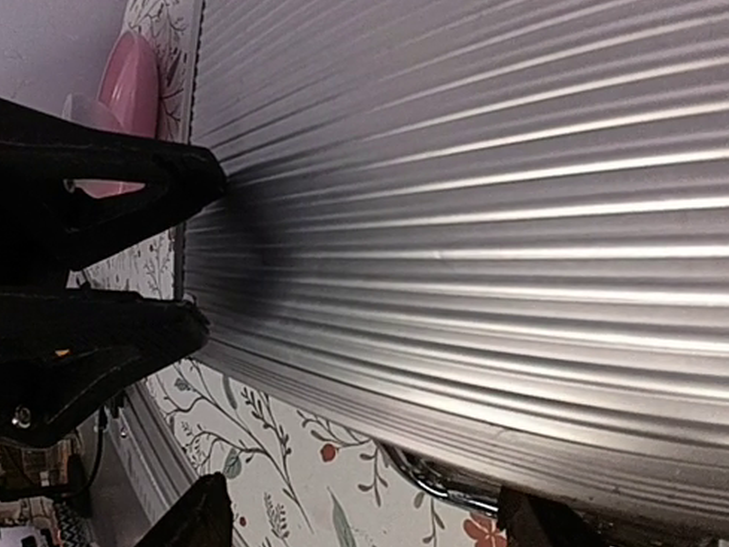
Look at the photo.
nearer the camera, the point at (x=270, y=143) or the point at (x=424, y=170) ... the point at (x=424, y=170)
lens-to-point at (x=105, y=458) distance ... 53.4 cm
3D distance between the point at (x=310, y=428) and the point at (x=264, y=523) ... 7.7 cm
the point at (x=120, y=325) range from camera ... 9.2 cm
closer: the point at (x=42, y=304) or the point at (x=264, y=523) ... the point at (x=42, y=304)
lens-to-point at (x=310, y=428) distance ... 20.4 cm
